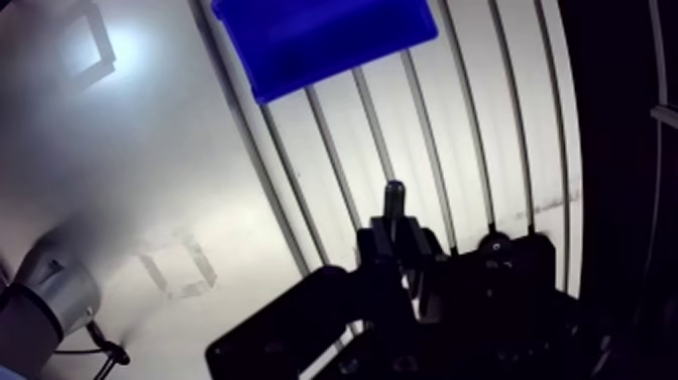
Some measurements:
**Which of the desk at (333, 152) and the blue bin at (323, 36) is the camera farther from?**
the desk

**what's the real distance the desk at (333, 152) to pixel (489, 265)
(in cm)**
28.3 cm

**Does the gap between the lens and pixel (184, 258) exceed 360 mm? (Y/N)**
Y

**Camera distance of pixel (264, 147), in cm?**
40.1 cm

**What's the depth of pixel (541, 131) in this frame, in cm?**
36.4 cm

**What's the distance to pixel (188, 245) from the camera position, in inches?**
17.7 in

